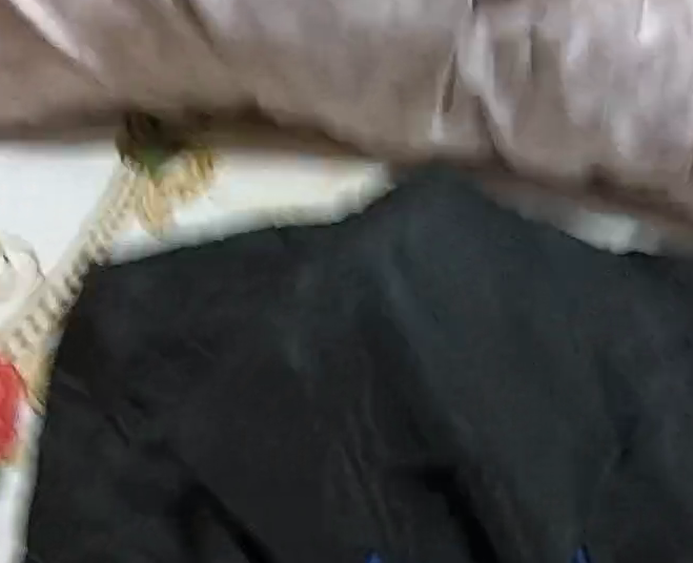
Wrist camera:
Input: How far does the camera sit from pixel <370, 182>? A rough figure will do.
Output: 40 centimeters
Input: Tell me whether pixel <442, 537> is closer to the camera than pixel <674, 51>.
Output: yep
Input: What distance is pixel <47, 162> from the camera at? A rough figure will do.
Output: 37 centimeters
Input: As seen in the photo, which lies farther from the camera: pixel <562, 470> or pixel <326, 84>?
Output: pixel <326, 84>
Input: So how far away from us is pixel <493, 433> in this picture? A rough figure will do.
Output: 15 centimeters
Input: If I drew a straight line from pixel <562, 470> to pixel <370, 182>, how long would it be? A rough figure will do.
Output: 28 centimeters
